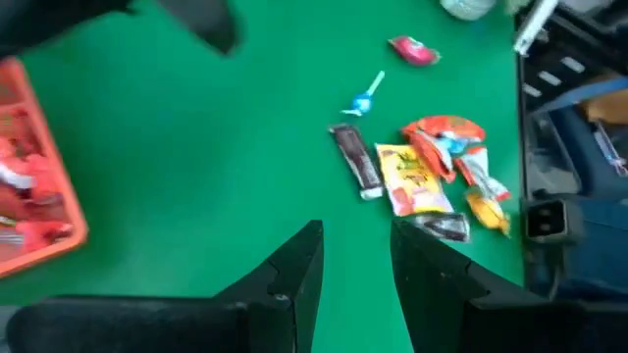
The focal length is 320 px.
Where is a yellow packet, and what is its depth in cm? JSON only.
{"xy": [417, 196], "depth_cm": 32.0}
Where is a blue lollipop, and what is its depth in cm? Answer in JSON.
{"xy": [360, 104], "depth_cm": 33.6}
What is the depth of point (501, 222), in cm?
34.2
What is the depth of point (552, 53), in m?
0.595
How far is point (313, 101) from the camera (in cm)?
33.6
